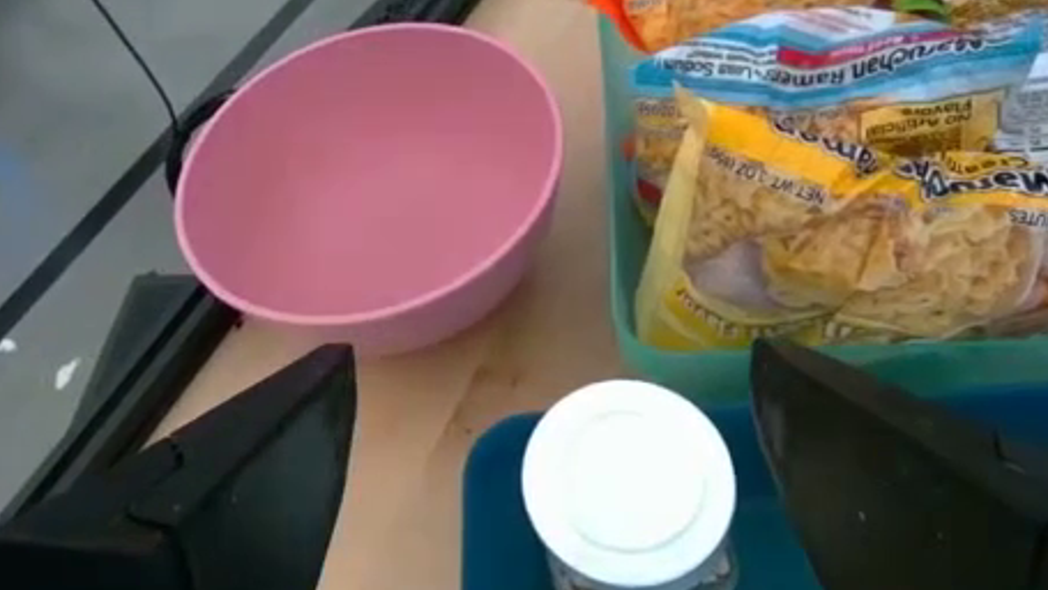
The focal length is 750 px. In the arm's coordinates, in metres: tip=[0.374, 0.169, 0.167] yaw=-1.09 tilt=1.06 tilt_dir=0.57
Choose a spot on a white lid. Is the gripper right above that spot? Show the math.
White lid: pixel (632, 505)
Spot straight below the gripper: (574, 512)
Error right in the picture ≈ 0.012 m
Error up in the picture ≈ 0.001 m
Picture right, in the arm's axes = (cos(yaw), sin(yaw)) = (cos(-1.09), sin(-1.09)) = (0.462, -0.887)
Picture up, in the arm's axes = (-sin(yaw), cos(yaw)) = (0.887, 0.462)
Move = error right × picture right + error up × picture up = 0.012 × (0.462, -0.887) + 0.001 × (0.887, 0.462) = (0.006, -0.010) m
Goal = tip + move = (0.374, 0.169) + (0.006, -0.010) = (0.380, 0.159) m
Distance to move = √(0.006² + (-0.010)²) = 0.012 m
Lined up (within 0.02 m)? 0.012 < 0.02, so yes
